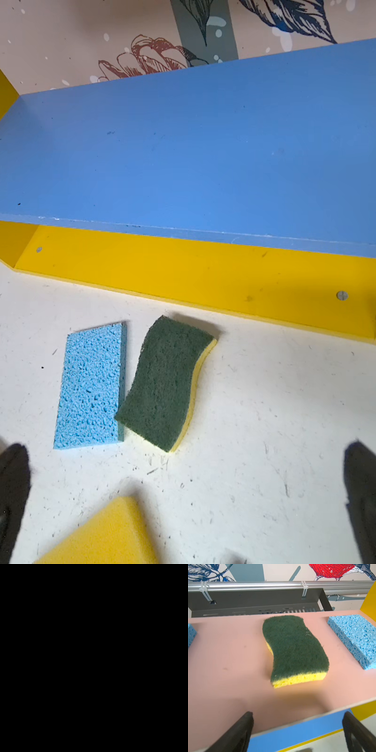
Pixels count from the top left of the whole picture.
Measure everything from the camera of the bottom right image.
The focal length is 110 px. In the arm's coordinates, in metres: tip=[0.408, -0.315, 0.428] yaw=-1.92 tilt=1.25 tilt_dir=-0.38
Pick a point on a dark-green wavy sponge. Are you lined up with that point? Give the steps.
Dark-green wavy sponge: pixel (293, 645)
Going straight down, the gripper lands at: (295, 719)
Gap right in the image ~ -0.005 m
Gap up in the image ~ 0.069 m
Image right, in the arm's axes = (cos(yaw), sin(yaw)) = (cos(-1.92), sin(-1.92)) = (-0.342, -0.940)
Image up, in the arm's axes = (-sin(yaw), cos(yaw)) = (0.940, -0.342)
Move = gap right * image right + gap up * image up = -0.005 * (-0.342, -0.940) + 0.069 * (0.940, -0.342) = (0.067, -0.019) m
Goal = tip + move = (0.408, -0.315) + (0.067, -0.019) = (0.475, -0.334) m
Distance to move = sqrt(0.067**2 + (-0.019)**2) = 0.070 m
Lined up (within 0.02 m)? 0.070 >= 0.02, so no
